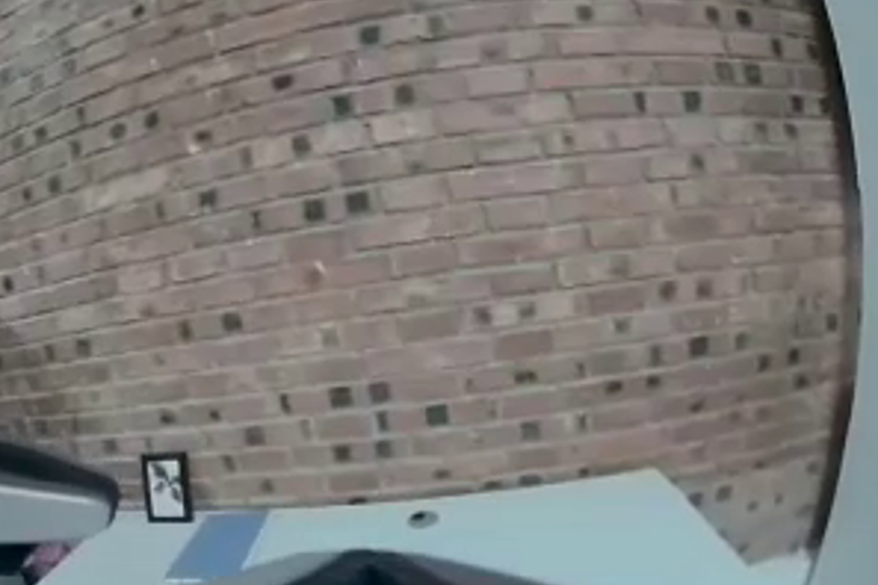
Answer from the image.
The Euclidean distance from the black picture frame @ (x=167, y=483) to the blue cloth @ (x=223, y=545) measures 19.6 centimetres.
